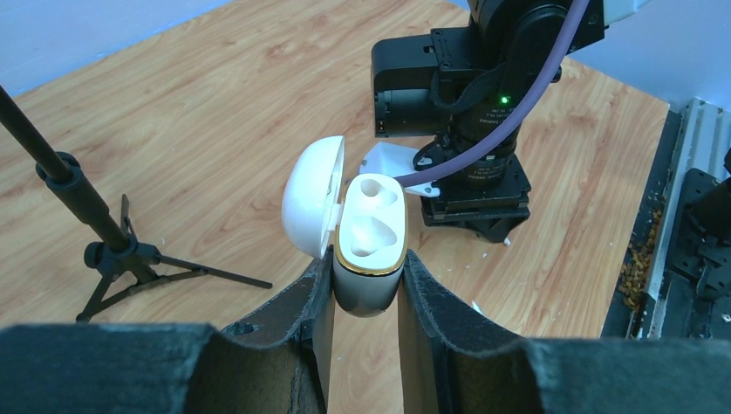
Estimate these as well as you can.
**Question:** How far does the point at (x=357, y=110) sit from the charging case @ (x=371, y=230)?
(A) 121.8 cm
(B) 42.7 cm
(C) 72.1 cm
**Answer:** B

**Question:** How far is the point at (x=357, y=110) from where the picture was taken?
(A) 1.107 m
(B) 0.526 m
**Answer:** B

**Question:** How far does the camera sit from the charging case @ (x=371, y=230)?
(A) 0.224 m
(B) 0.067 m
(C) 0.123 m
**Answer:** C

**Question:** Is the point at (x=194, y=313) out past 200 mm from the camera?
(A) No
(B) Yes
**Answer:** B

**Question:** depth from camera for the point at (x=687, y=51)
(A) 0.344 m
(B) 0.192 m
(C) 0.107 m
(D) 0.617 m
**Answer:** D

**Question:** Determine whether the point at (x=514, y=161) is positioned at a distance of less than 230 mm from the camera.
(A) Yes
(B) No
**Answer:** B

